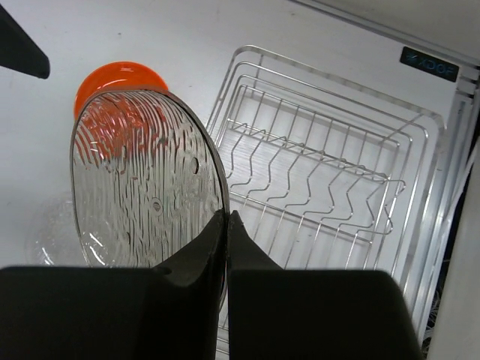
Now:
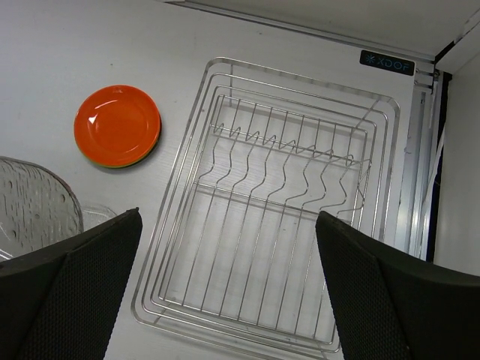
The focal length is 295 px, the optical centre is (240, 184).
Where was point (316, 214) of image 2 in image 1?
[335, 229]
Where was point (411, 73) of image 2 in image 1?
[454, 79]
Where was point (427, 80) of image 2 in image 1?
[468, 88]
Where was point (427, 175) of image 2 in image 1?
[452, 193]
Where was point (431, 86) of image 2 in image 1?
[472, 96]
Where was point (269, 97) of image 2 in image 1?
[297, 93]
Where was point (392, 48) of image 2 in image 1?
[437, 47]
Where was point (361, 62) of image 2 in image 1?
[401, 61]
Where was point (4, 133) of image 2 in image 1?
out of view
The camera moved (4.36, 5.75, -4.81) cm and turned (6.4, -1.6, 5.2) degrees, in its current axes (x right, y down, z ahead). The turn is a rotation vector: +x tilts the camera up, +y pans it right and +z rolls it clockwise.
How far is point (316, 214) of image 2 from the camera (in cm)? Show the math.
Match in image 1: (335, 229)
Lens distortion: small
Corrected for the turn = (335, 229) rotated by (-6.4, 1.6, -5.2) degrees = (352, 254)
Disparity in y = 254 - 214 = 40 px
Pixels from centre = 254 - 184 = 70 px
Depth = (focal length * move down - pixels from centre * move ahead) / disparity = (295 * 5.75 - 70 * (-4.81)) / 40 = (1696.25 - (-336.7)) / 40 = 2032.95 / 40 = 50.8 cm
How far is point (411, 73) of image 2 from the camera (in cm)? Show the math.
Match in image 1: (454, 79)
Lens distortion: small
Corrected for the turn = (454, 79) rotated by (-6.4, 1.6, -5.2) degrees = (450, 94)
Disparity in x = 450 - 411 = 39 px
Pixels from centre = 450 - 240 = 210 px
Depth = (focal length * move right - pixels from centre * move ahead) / disparity = (295 * 4.36 - 210 * (-4.81)) / 39 = (1286.2 - (-1010.1)) / 39 = 2296.3 / 39 = 58.9 cm
